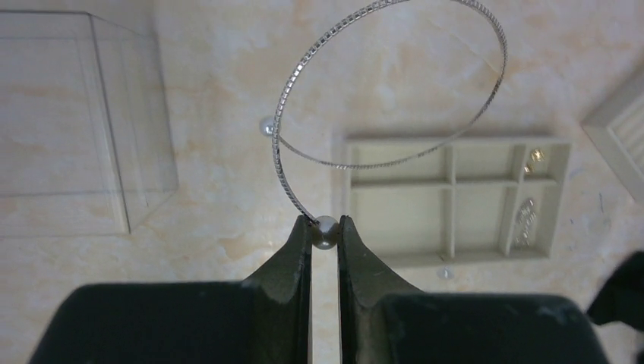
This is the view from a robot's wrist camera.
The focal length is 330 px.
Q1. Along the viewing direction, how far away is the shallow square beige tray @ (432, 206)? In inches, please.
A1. ~13.7 in

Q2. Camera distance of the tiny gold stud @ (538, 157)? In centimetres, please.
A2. ~34.3 cm

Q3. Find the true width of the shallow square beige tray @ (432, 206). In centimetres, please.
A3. ~13.1 cm

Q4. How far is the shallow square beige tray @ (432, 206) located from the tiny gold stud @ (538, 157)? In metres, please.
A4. ~0.122 m

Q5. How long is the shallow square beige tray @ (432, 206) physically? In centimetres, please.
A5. ~22.8 cm

